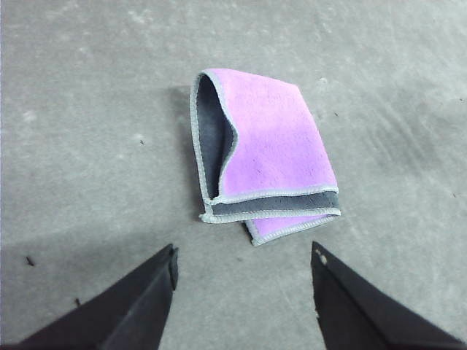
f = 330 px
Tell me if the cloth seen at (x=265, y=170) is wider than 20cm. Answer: no
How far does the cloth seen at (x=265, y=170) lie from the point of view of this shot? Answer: 26.6cm
